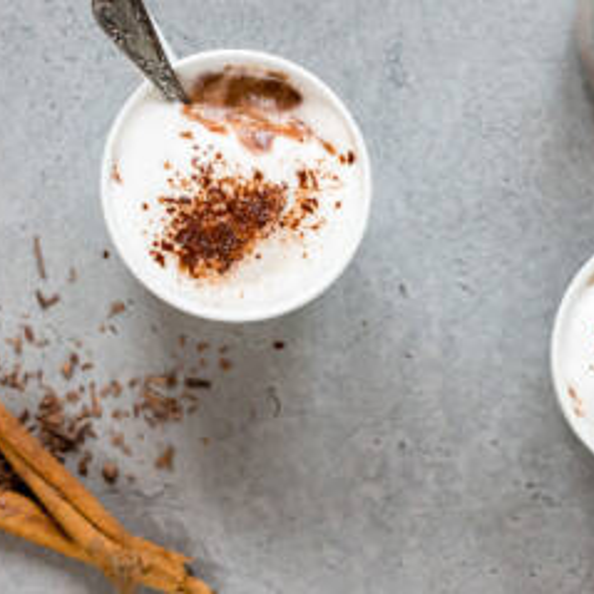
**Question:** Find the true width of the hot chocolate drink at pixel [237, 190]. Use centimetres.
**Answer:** 8.3 cm

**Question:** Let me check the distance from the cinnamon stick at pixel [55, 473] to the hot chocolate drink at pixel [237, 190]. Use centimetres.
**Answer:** 12.6 cm

